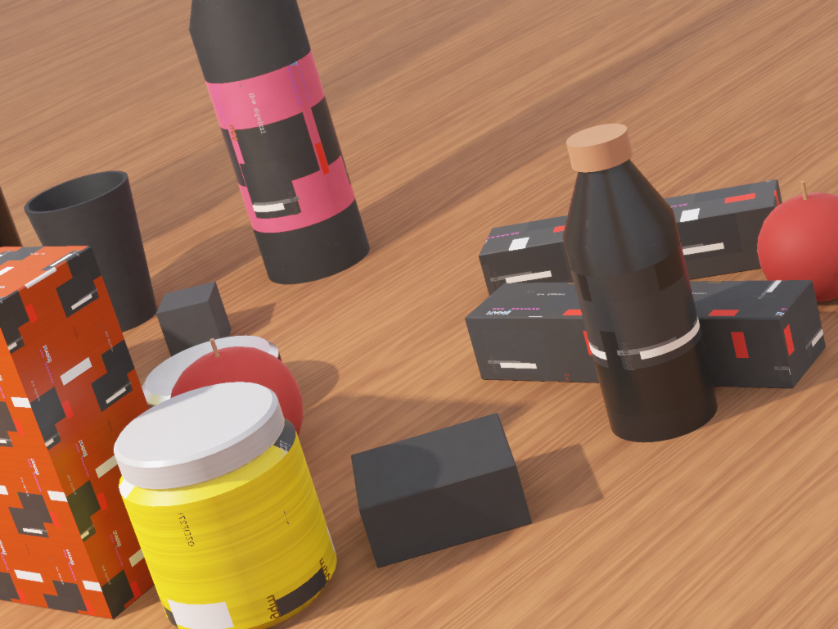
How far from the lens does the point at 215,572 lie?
0.802 metres

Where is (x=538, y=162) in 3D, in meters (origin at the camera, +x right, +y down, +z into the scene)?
(0.091, -0.116, 1.353)

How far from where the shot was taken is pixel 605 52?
1596 mm

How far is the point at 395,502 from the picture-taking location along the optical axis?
0.833 metres

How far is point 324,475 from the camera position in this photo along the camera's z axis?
3.126ft

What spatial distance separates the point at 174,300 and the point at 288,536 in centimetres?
39.0

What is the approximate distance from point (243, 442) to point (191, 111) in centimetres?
106.8

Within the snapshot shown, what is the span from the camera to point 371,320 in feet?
3.750

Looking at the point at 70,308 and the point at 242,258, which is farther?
the point at 242,258

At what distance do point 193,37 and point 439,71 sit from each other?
1.718ft

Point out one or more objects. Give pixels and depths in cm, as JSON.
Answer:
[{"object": "jar", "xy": [224, 508], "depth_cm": 79.1}, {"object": "cup", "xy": [101, 232], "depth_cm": 121.7}]

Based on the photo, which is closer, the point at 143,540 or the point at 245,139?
the point at 143,540

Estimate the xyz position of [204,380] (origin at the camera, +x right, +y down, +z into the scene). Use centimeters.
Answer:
(-11.4, 3.5, 94.9)

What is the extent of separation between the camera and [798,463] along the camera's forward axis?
2.721ft

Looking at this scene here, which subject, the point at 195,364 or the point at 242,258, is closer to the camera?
the point at 195,364

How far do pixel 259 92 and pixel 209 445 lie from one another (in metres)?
0.452

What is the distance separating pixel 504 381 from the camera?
39.47 inches

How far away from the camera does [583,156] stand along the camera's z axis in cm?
84.7
